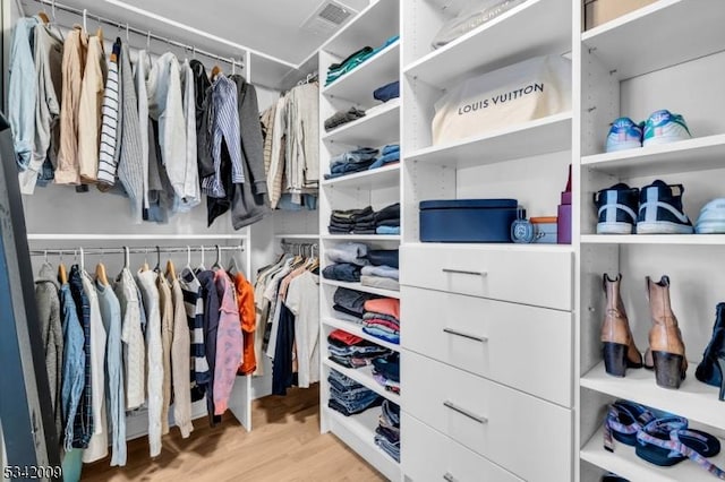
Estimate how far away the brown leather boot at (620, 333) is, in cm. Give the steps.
Opposite edges: (604, 273), (628, 368)
Real size ≈ 27.0 cm
Apparent size = √((628 - 604)² + (368 - 273)²) = 98 px
Focal length ≈ 340 px
Distance from the camera = focal length × real size / apparent size = 340 × 27.0 / 98 = 93.7 cm
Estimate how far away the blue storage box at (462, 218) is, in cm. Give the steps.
Opposite edges: (418, 217), (517, 217)
Real size ≈ 35.6 cm
Apparent size = 517 - 418 = 99 px
Distance from the camera = focal length × real size / apparent size = 340 × 35.6 / 99 = 122.3 cm
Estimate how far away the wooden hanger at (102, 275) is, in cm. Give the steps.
Opposite edges: (99, 262), (106, 286)
Real size ≈ 11.6 cm
Apparent size = √((106 - 99)² + (286 - 262)²) = 25 px
Distance from the camera = focal length × real size / apparent size = 340 × 11.6 / 25 = 157.8 cm
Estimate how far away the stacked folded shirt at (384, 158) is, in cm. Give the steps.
Opposite edges: (369, 166), (399, 157)
Real size ≈ 14.8 cm
Apparent size = √((399 - 369)² + (166 - 157)²) = 31 px
Distance from the camera = focal length × real size / apparent size = 340 × 14.8 / 31 = 162.3 cm
